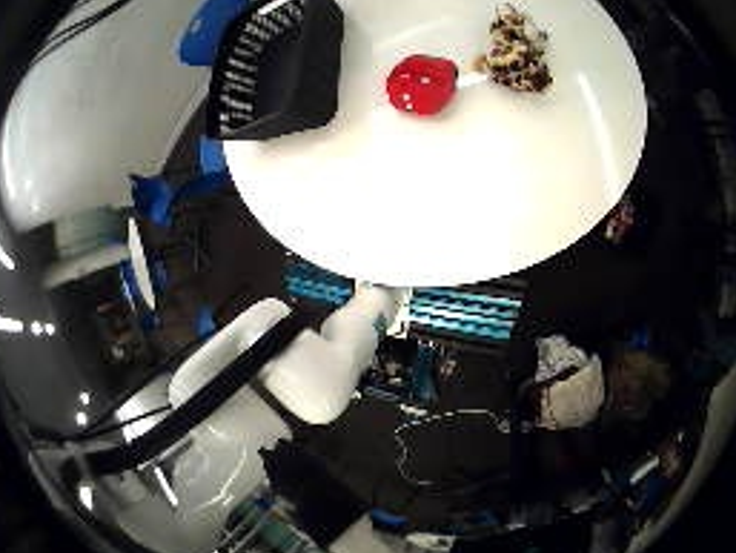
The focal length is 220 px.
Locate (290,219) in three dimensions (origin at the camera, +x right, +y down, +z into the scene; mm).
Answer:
(-183, -135, 481)

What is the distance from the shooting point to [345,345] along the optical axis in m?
0.286

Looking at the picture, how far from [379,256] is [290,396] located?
28.6 centimetres

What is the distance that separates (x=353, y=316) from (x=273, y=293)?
174.8 cm

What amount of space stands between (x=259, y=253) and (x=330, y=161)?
5.498ft

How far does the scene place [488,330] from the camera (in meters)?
0.428

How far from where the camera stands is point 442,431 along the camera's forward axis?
4.806 feet

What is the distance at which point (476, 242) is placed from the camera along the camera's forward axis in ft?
1.094

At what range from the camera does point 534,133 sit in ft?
0.783

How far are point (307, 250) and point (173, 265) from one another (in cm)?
387.8

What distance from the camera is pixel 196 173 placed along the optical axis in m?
1.899

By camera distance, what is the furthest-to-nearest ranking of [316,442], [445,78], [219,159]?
1. [316,442]
2. [219,159]
3. [445,78]

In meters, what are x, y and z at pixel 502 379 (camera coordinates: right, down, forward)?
(0.801, 0.624, 1.083)

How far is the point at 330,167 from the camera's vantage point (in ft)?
1.323

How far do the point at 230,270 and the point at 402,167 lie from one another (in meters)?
2.305

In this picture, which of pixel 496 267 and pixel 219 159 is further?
pixel 219 159

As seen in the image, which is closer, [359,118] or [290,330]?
[290,330]

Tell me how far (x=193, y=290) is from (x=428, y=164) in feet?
11.762

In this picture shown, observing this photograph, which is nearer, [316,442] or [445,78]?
[445,78]

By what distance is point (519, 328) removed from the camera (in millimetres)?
968

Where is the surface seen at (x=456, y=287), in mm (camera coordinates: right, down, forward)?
(188, 25, 437)

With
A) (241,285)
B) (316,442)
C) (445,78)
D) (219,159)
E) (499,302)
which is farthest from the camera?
(316,442)

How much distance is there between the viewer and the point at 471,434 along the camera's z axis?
1353 millimetres
